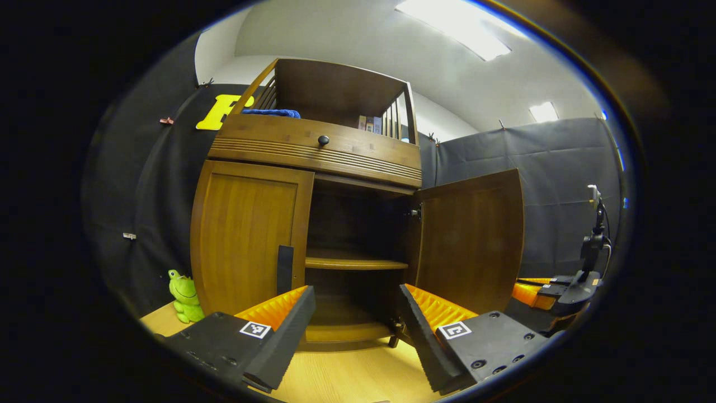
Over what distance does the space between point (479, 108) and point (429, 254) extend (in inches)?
110.29

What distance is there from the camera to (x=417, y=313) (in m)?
0.092

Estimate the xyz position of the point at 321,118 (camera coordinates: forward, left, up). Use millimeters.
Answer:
(841, 182, 512)

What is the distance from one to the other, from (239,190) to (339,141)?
0.904 feet

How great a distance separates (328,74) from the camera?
1.974ft

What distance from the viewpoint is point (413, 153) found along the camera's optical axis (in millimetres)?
488

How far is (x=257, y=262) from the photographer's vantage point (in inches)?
13.03

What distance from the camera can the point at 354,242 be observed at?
772 millimetres

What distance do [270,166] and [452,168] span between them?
1.296 m

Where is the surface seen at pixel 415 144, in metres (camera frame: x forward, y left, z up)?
(0.518, -0.187, 0.211)

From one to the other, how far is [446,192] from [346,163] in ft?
0.843

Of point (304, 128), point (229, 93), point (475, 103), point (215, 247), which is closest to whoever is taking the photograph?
point (215, 247)

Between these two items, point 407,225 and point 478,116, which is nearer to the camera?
point 407,225

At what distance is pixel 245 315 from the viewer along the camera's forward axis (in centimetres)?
7.7

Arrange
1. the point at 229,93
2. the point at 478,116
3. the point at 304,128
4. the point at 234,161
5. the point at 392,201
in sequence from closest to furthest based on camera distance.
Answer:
the point at 234,161, the point at 304,128, the point at 392,201, the point at 229,93, the point at 478,116

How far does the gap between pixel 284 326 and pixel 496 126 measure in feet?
11.237

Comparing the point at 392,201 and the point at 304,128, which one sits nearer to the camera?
the point at 304,128

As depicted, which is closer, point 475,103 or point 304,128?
point 304,128

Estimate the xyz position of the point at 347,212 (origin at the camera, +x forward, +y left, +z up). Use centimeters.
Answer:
(77.6, 3.8, -4.5)

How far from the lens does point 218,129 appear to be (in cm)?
68.3

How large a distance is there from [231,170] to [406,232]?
1.609ft

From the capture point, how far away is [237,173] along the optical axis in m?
0.338

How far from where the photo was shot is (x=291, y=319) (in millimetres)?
87
